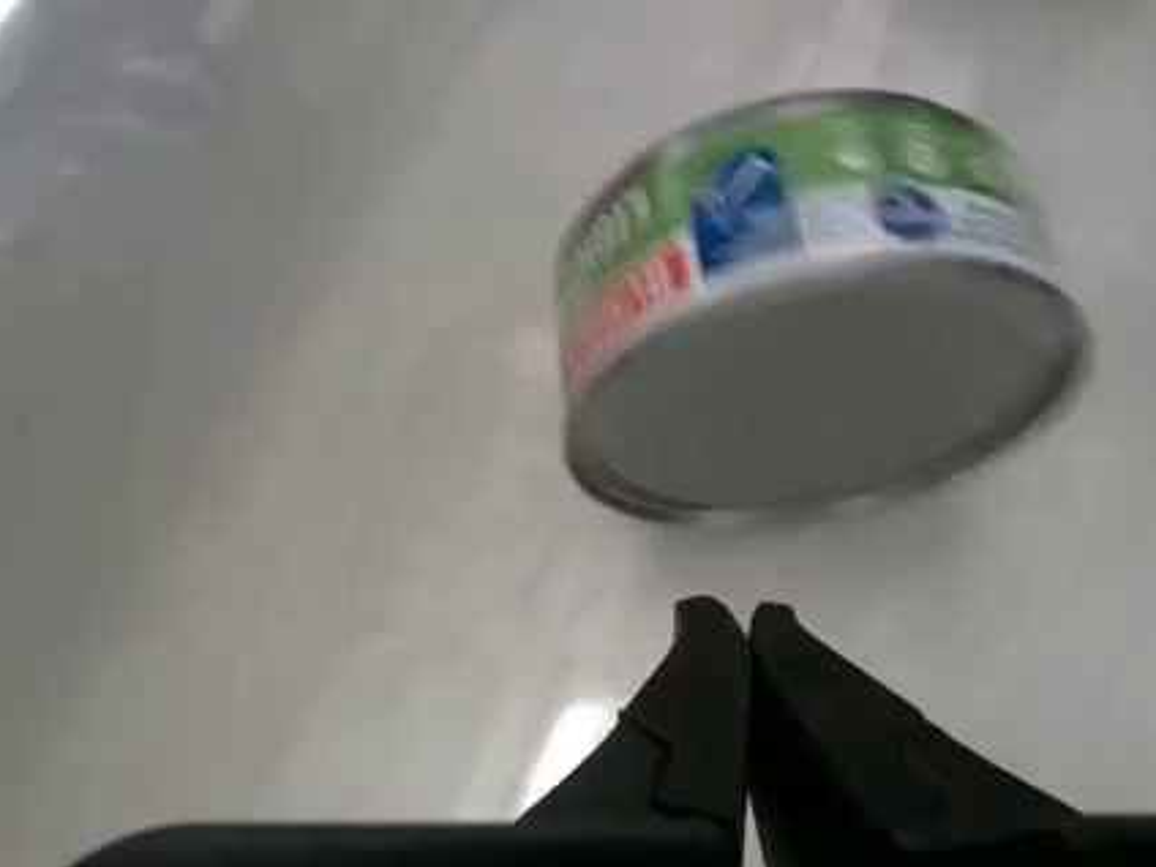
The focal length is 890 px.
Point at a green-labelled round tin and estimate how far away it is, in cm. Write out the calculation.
Pixel: (824, 301)
Edge pixels: (560, 350), (1051, 248)
Size in the image = √((1051 - 560)² + (350 - 248)²) = 501 px
Physical size ≈ 7.4 cm
Distance from the camera = focal length · physical size / size in the image = 890 · 7.4 / 501 = 13.1 cm
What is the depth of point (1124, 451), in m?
0.189
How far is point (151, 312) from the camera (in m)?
0.229
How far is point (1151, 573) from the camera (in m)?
0.179
